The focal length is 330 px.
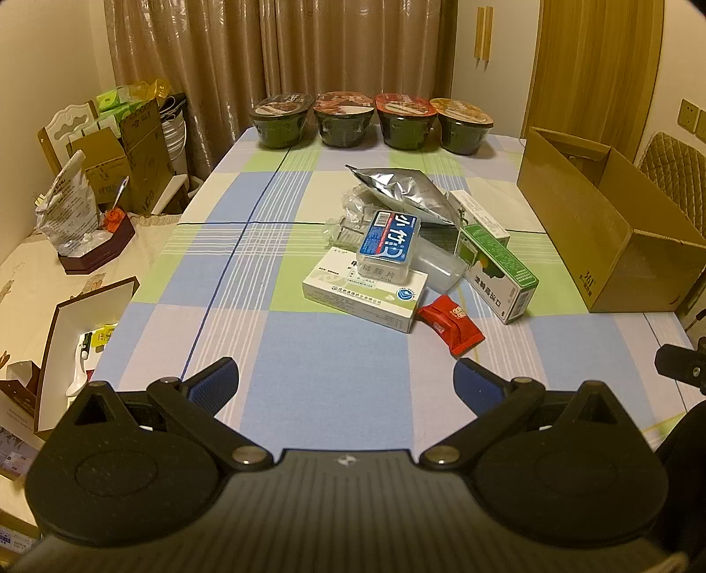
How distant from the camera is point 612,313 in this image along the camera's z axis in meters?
0.337

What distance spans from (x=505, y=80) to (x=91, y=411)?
3.815ft

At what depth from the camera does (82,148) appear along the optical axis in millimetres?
825

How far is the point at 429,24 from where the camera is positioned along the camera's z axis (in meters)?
1.159

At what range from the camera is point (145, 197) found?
108.9 cm

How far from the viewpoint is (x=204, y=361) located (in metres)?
0.308

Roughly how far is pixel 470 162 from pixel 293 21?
1227 mm

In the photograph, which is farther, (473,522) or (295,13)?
(295,13)

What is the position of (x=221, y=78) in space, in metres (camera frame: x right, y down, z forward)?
(-0.624, -1.009, 1.337)

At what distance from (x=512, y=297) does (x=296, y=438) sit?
0.814 ft

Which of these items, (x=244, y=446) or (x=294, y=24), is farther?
(x=294, y=24)

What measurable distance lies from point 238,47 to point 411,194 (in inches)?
56.14

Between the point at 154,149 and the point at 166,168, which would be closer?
the point at 154,149

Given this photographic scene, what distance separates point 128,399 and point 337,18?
169.8cm

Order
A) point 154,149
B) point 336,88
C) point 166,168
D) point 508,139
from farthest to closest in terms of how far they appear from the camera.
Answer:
point 336,88 > point 166,168 > point 154,149 > point 508,139

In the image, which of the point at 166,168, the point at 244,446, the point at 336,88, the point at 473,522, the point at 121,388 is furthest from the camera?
the point at 336,88

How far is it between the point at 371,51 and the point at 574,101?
1019mm

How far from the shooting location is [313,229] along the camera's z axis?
0.464 meters

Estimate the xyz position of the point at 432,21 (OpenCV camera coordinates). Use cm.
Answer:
(39.8, -120.8, 114.4)

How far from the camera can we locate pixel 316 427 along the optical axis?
26.2 cm

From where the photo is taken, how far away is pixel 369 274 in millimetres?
351

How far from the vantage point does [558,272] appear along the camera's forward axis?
39.3 cm

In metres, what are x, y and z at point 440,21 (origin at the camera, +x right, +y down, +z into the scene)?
(0.443, -1.222, 1.152)
